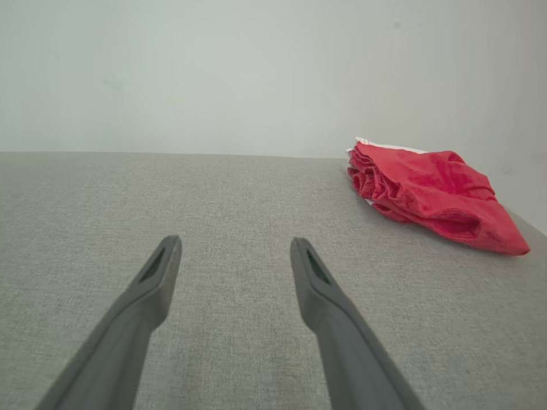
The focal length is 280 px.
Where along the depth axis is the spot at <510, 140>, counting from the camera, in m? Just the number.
0.673
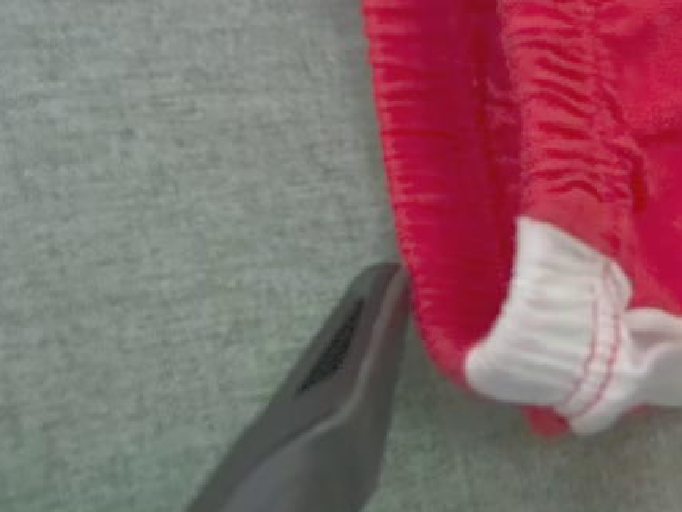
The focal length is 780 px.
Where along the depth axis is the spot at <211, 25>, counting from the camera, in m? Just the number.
0.111
